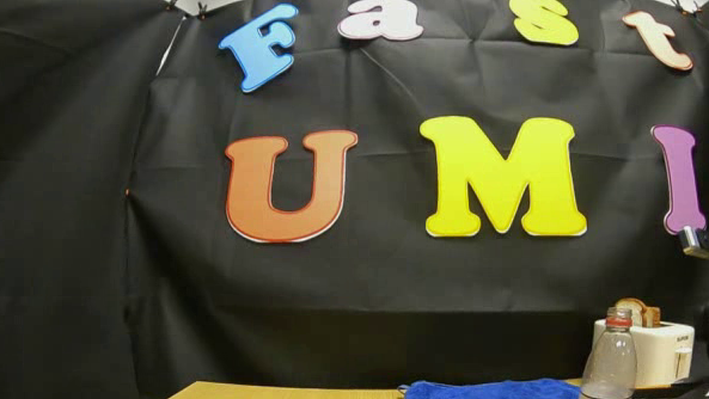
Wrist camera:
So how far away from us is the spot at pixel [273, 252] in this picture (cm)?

77.9 cm

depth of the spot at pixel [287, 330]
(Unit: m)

0.715 m

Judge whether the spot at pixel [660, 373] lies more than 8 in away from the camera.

Yes

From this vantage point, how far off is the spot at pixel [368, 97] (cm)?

89.9 cm

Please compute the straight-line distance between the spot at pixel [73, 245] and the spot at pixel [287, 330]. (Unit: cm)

51.4 cm

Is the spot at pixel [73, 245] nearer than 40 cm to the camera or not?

No

